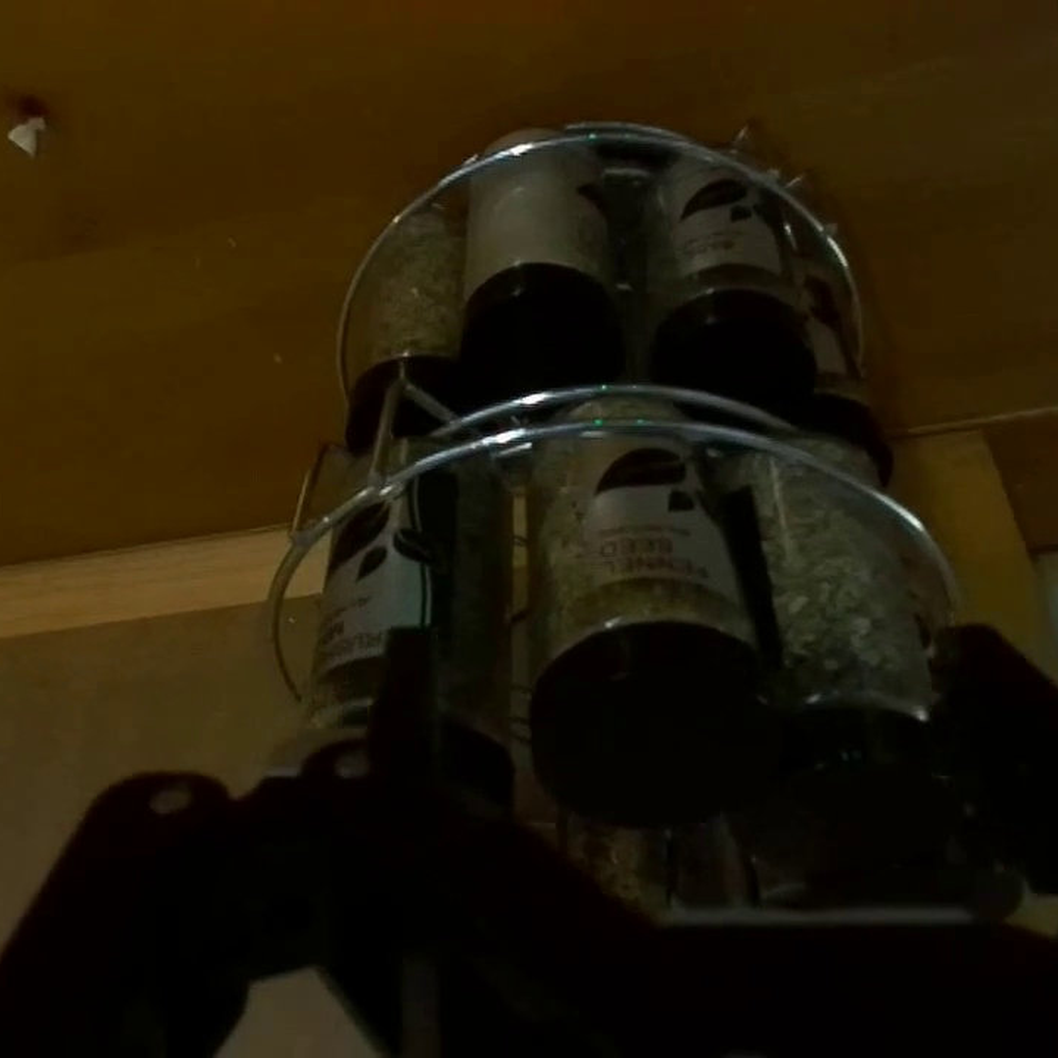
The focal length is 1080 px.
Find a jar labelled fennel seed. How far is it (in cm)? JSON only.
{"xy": [651, 717], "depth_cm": 18.1}
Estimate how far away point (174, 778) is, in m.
0.111
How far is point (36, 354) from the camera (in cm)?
43.5
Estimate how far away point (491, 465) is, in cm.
22.8
